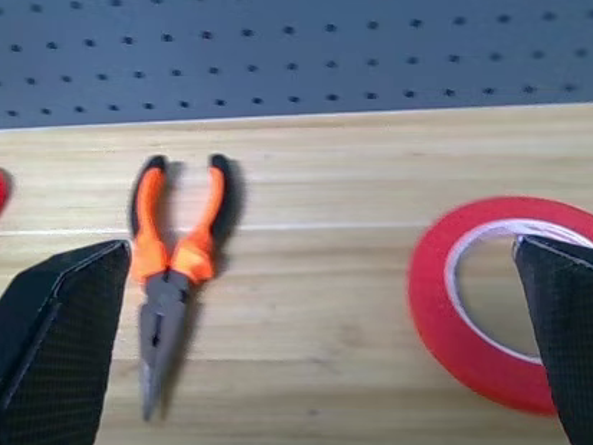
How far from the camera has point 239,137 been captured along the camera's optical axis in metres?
0.367

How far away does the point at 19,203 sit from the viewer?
339mm

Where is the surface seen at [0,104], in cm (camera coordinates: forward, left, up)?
(37.2, 20.2, 8.1)

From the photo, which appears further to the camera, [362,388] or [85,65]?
[85,65]

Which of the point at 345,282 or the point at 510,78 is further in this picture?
the point at 510,78

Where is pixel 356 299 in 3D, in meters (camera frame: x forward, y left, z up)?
(0.275, -0.029, -0.037)

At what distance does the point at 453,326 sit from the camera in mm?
259

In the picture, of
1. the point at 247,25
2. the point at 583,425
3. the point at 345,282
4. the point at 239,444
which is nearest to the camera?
the point at 583,425

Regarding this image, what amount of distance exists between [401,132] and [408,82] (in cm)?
3.2

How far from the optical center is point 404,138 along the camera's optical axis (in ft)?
1.166

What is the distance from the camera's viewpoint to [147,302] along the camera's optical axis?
0.881 ft

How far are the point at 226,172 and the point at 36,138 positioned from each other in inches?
6.04

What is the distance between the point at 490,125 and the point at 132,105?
0.232m

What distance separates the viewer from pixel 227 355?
0.260 m

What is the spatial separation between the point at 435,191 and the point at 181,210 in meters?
0.144

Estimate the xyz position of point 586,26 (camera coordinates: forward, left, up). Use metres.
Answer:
(0.331, -0.167, 0.113)

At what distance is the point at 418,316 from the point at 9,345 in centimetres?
22.3

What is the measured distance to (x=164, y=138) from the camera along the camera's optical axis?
37.2 cm

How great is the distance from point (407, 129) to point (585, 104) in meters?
0.116

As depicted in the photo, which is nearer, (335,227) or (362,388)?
(362,388)

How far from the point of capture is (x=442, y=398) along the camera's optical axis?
0.793 ft

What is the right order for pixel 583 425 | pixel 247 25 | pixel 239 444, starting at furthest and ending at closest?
pixel 247 25 > pixel 239 444 > pixel 583 425

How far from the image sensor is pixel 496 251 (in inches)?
11.31
